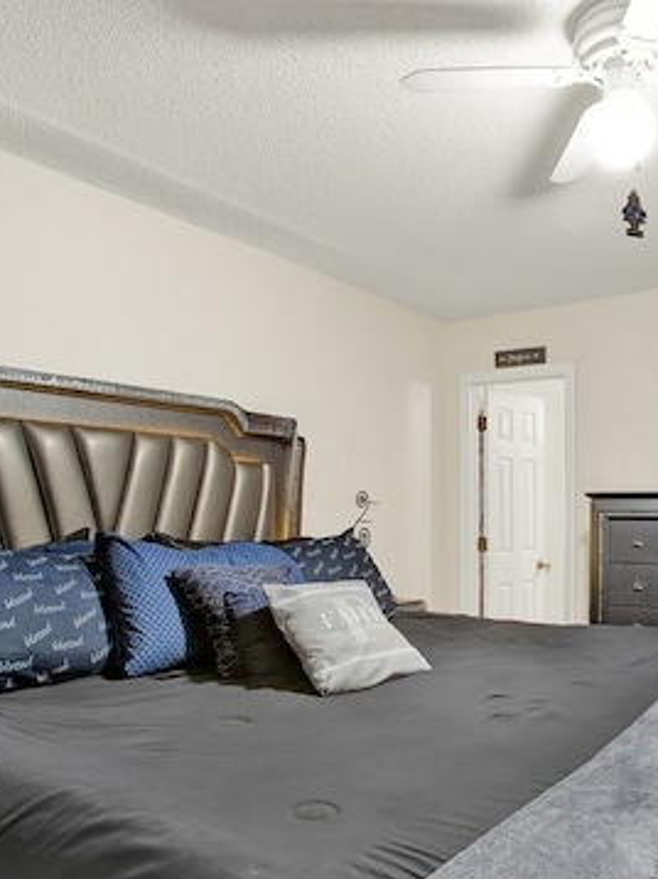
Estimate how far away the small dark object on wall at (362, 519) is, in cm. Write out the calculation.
Edges: (369, 493), (358, 544)
True size ≈ 26.8 cm
Apparent size = √((369 − 358)² + (544 − 493)²) = 52 px
Focal length ≈ 780 px
Depth = focal length × true size / apparent size = 780 × 26.8 / 52 = 402.0 cm
